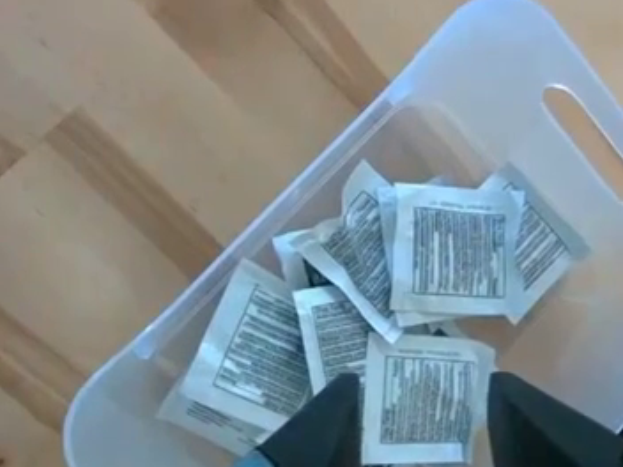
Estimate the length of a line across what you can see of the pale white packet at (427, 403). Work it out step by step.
Real size: about 5.3 cm
Edge pixels: (424, 462), (431, 337)
Size in pixels = sqrt((431 - 424)^2 + (462 - 337)^2) = 125 px
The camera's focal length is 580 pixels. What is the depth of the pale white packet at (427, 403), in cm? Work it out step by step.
Distance = focal length * real size / size in pixels = 580 * 5.3 / 125 = 24.6 cm
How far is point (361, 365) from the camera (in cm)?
22.8
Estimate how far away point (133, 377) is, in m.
0.231
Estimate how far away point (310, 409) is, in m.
0.088
